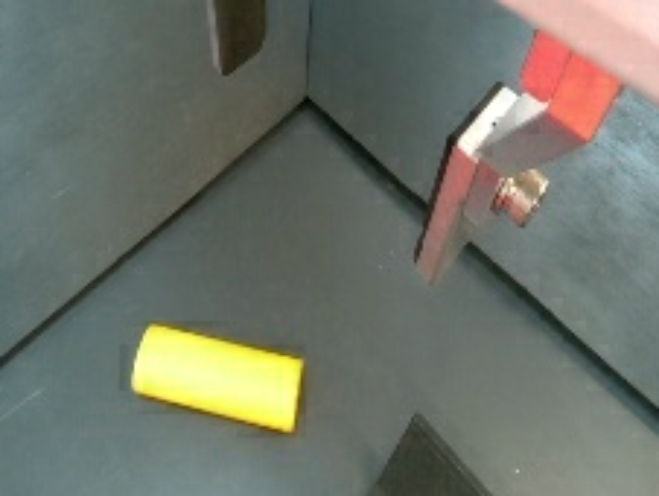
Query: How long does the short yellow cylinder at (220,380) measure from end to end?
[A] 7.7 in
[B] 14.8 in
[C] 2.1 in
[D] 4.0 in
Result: D
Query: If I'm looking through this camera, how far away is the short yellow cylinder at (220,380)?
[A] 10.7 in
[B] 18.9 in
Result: A
